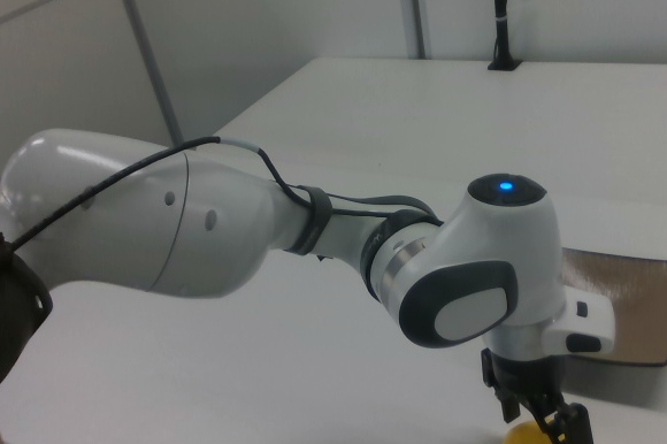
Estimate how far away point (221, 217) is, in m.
0.496
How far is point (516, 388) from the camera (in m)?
0.718
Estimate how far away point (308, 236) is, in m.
0.661
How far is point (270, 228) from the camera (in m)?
0.540
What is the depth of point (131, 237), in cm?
47.5
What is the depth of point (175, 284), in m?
0.502
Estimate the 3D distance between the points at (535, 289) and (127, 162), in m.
0.375
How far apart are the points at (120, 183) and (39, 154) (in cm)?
5.5
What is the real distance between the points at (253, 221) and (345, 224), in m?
0.175
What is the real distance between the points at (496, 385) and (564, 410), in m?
0.124
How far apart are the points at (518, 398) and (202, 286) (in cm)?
42.5
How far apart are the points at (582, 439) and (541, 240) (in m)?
0.249
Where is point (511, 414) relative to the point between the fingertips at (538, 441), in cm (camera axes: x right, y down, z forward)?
-2.5, -2.2, 2.9
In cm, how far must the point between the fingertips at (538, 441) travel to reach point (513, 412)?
4.5
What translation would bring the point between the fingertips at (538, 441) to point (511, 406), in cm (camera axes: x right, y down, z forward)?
-2.7, -3.3, 2.4
